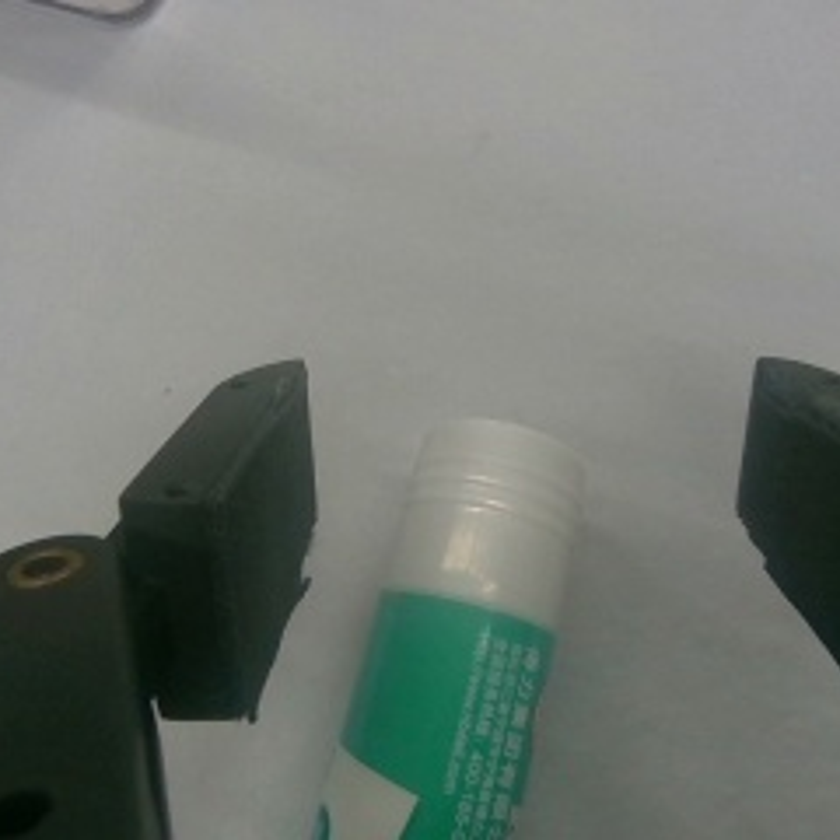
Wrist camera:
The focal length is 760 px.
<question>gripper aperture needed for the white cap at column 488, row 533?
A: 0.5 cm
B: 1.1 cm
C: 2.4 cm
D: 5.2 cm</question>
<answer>C: 2.4 cm</answer>
